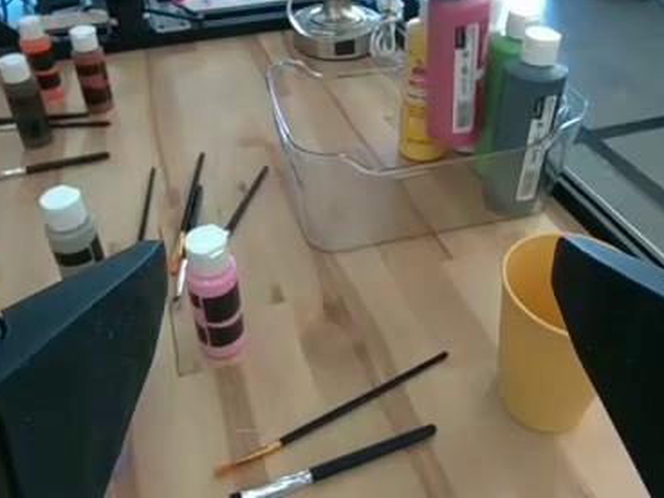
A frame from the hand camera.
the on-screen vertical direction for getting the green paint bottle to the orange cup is down
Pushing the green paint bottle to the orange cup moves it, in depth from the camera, closer
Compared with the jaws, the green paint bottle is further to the right in the image.
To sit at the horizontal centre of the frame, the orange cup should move left.
